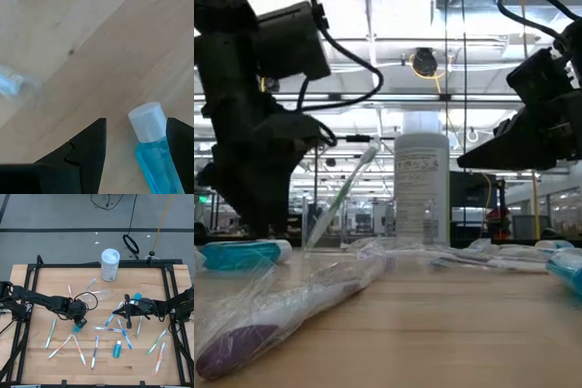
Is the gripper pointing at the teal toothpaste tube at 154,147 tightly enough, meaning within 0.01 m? No.
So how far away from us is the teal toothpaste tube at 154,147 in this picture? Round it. 0.12 m.
